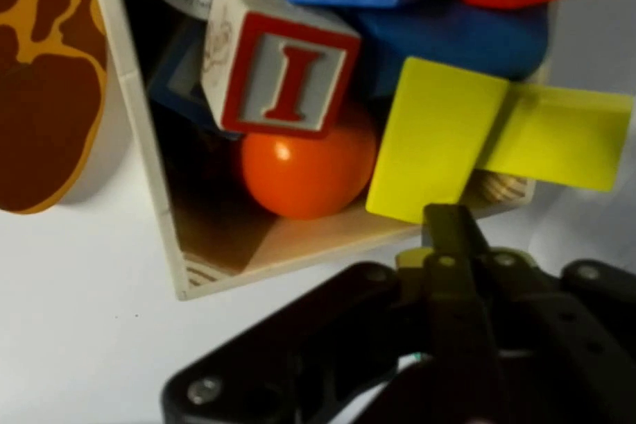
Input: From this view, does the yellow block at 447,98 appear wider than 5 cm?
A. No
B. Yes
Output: A.
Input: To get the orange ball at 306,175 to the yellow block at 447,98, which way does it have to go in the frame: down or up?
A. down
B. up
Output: B.
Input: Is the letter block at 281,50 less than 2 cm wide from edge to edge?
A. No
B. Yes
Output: A.
